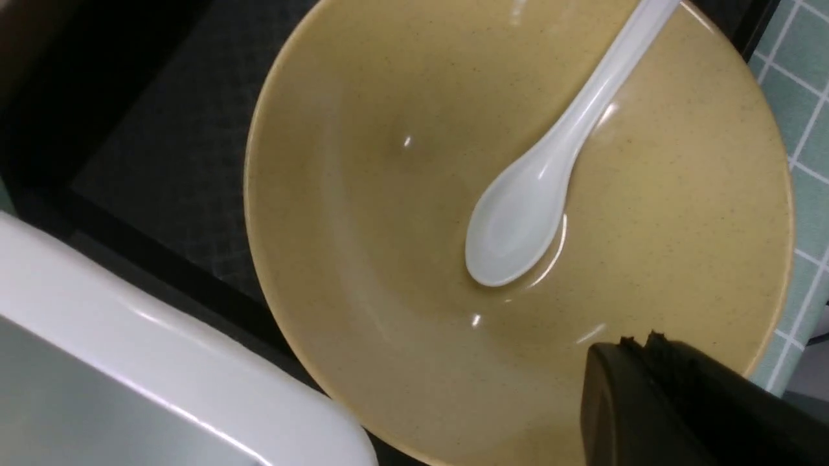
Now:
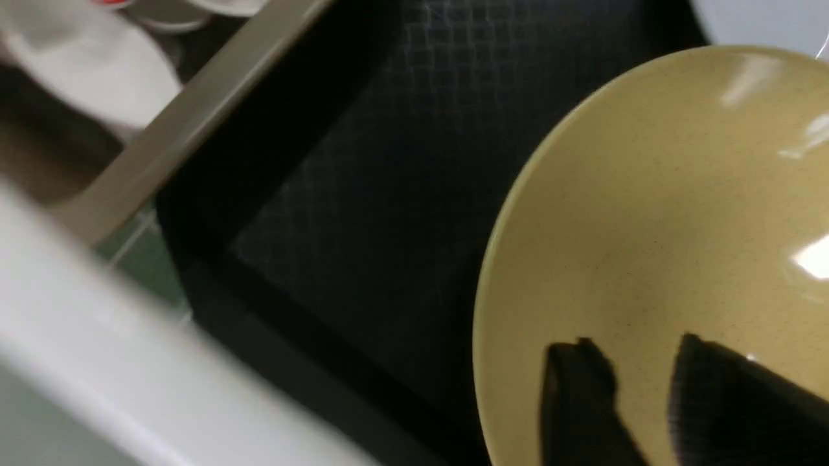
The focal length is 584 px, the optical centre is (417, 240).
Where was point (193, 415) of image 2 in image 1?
out of view
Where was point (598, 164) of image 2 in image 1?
[378, 57]
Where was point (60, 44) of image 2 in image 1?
out of view
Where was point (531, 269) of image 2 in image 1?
[324, 155]
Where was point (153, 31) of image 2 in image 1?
out of view
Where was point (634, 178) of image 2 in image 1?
[425, 74]
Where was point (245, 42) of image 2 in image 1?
out of view
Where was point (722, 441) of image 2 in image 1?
on the gripper
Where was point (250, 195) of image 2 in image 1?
[97, 140]
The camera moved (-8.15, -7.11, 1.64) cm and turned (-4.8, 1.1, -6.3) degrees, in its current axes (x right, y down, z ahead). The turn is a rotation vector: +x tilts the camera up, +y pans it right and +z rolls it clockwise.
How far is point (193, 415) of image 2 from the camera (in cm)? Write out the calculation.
In image 1: out of view, so can't triangulate
Depth ≈ 12.7 cm
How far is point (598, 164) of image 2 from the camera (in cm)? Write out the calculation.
In image 1: (378, 57)
Lens distortion: small
Without the rotation = (378, 57) rotated by (4.8, -1.1, 6.3) degrees = (389, -2)
Shift in x = 389 - 598 = -209 px
Pixels from centre = 389 - 417 = -28 px
Depth = (focal length · move right - pixels from centre · move ahead) / shift = (584 · (-8.15) - (-28) · 1.64) / (-209) = (-4759.6 - (-45.92)) / (-209) = -4713.68 / (-209) = 22.6 cm
